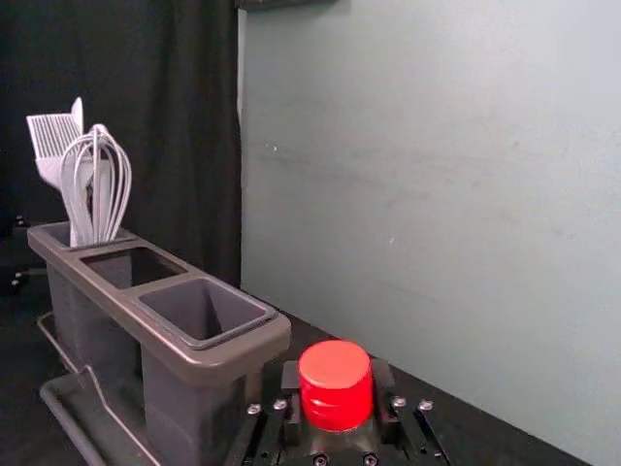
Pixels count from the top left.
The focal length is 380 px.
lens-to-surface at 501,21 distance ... 0.56 metres
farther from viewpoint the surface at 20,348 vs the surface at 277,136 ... The surface at 277,136
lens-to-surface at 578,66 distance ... 0.52 metres
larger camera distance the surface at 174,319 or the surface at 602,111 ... The surface at 602,111
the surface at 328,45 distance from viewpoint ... 0.75 metres
